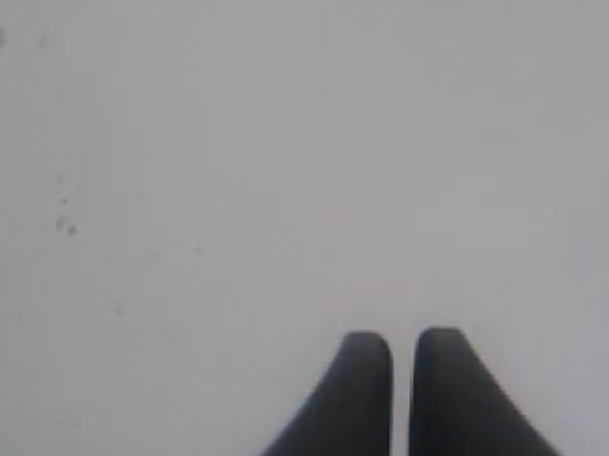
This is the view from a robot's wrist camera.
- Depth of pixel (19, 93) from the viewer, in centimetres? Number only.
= 65.4
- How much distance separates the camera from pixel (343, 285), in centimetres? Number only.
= 68.3
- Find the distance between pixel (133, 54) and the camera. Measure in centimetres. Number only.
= 64.8
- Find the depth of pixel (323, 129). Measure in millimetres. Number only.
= 655
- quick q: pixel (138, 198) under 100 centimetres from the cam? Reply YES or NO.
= YES
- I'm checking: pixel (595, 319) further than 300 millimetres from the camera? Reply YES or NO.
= YES
